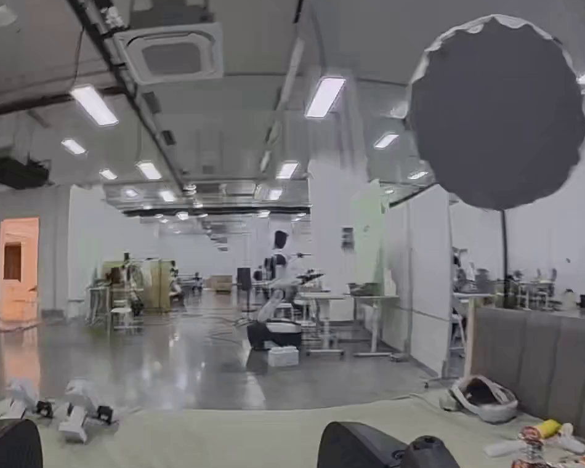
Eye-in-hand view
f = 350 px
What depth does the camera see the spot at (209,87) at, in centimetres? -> 721.4
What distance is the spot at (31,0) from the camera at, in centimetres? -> 354.3
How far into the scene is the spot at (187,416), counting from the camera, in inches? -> 42.8
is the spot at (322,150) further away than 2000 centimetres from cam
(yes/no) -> no
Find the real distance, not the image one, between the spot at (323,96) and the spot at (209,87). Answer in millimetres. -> 3467
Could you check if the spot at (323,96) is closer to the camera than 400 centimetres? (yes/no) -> no
